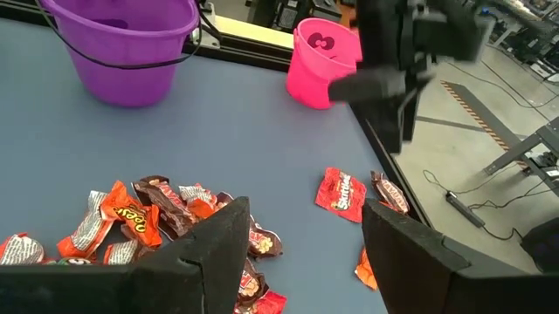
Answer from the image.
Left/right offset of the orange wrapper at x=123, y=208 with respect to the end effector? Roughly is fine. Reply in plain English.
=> Approximately 163 millimeters to the left.
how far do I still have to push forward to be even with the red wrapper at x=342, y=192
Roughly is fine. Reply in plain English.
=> 280 millimeters or so.
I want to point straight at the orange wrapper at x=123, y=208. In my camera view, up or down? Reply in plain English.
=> Move the hand down.
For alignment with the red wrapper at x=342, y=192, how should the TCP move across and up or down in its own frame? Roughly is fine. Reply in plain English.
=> The sideways and vertical offset from the gripper's axis to the red wrapper at x=342, y=192 is 80 millimeters to the right and 138 millimeters down.
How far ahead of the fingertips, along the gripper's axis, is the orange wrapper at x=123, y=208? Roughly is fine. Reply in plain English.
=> 139 millimeters along the approach axis.
